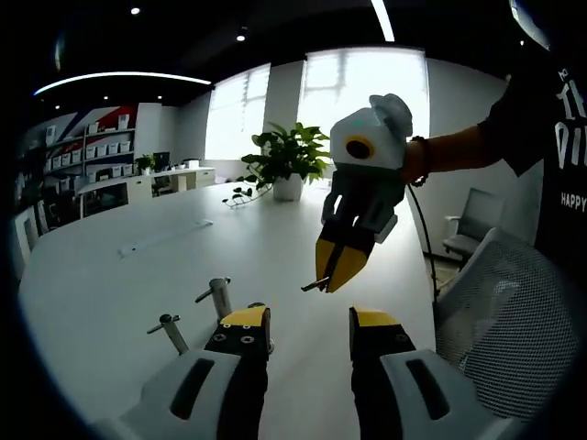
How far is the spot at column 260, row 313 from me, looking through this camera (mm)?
It's 96 millimetres away.
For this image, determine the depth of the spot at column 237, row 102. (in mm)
It's 3071 millimetres away.
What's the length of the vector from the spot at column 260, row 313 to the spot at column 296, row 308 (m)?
It comes to 0.169 metres.
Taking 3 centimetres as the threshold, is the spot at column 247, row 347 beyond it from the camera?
yes
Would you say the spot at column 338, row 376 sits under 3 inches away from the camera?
no
